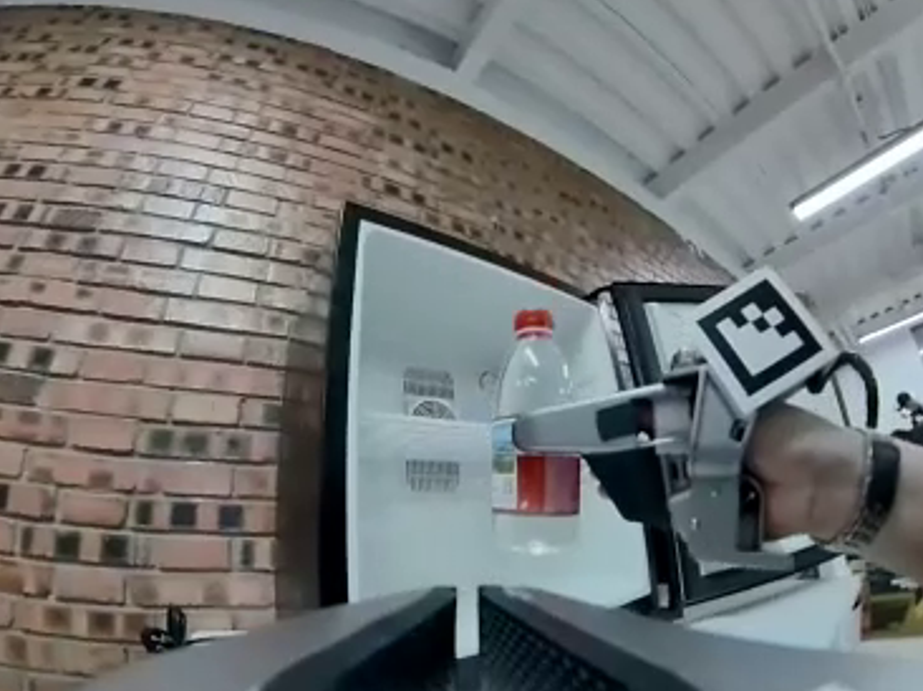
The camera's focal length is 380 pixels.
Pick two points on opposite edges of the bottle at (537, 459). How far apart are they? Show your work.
True span: about 17.3 cm
Edge pixels: (537, 311), (537, 553)
Apparent span = 553 - 311 = 242 px
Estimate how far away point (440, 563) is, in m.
0.517
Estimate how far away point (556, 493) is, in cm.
23.7
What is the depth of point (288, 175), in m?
0.803
